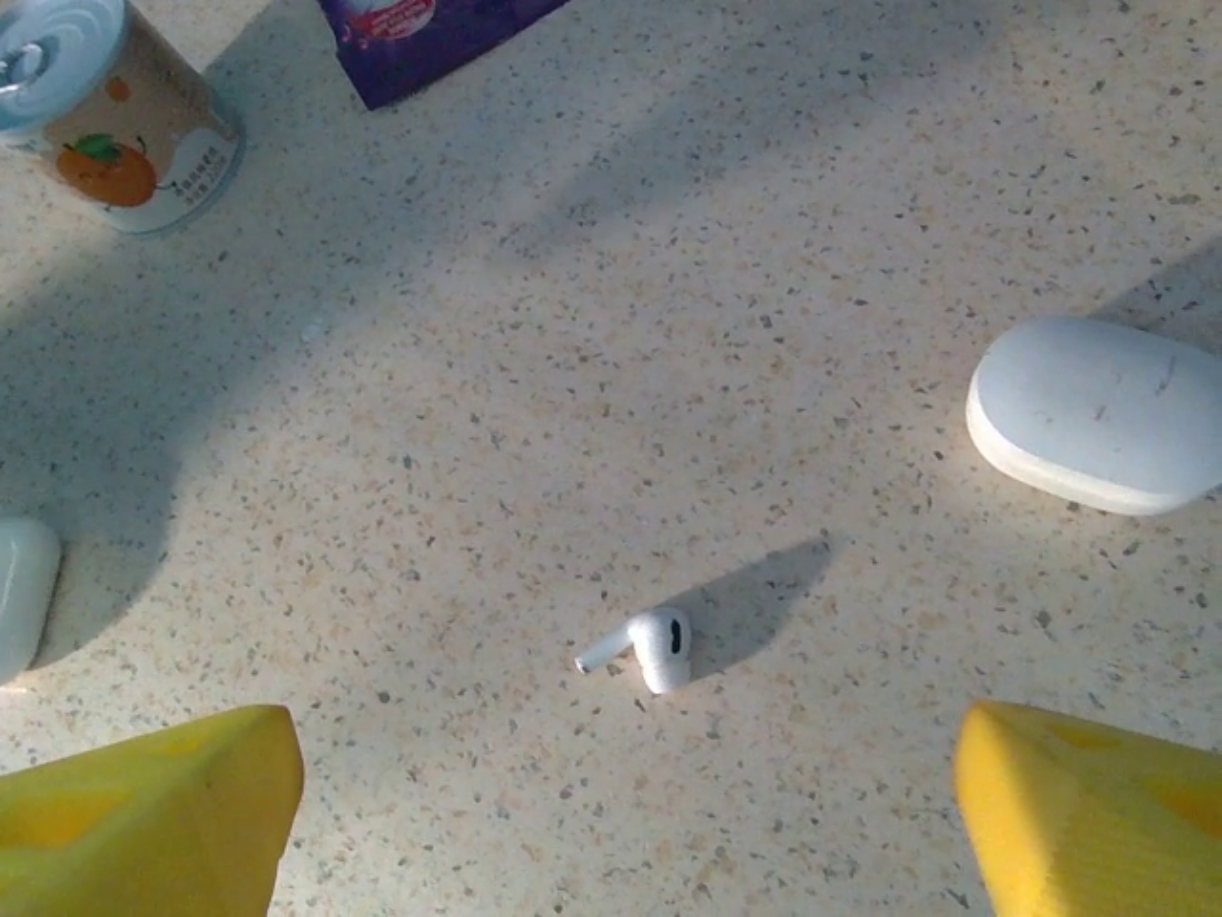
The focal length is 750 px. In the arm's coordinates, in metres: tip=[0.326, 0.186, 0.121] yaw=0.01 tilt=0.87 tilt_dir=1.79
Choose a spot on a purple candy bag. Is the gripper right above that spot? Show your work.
Purple candy bag: pixel (401, 46)
Where the gripper would land: (725, 755)
Offset right in the image ≈ -0.108 m
Offset up in the image ≈ 0.260 m
Image right, in the arm's axes = (cos(yaw), sin(yaw)) = (cos(0.01), sin(0.01)) = (1.000, 0.010)
Image up, in the arm's axes = (-sin(yaw), cos(yaw)) = (-0.010, 1.000)
Move = offset right × image right + offset up × image up = -0.108 × (1.000, 0.010) + 0.260 × (-0.010, 1.000) = (-0.111, 0.259) m
New position = tip + move = (0.326, 0.186) + (-0.111, 0.259) = (0.215, 0.445) m
Length of the move = √((-0.111)² + 0.259²) = 0.282 m
Lined up (within 0.02 m)? 0.282 ≥ 0.02, so no
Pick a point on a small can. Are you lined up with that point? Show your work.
Small can: pixel (107, 109)
Where the gripper would land: (725, 755)
Offset right in the image ≈ -0.203 m
Offset up in the image ≈ 0.218 m
Image right, in the arm's axes = (cos(yaw), sin(yaw)) = (cos(0.01), sin(0.01)) = (1.000, 0.010)
Image up, in the arm's axes = (-sin(yaw), cos(yaw)) = (-0.010, 1.000)
Move = offset right × image right + offset up × image up = -0.203 × (1.000, 0.010) + 0.218 × (-0.010, 1.000) = (-0.205, 0.216) m
New position = tip + move = (0.326, 0.186) + (-0.205, 0.216) = (0.121, 0.402) m
Length of the move = √((-0.205)² + 0.216²) = 0.298 m
Lined up (within 0.02 m)? 0.298 ≥ 0.02, so no
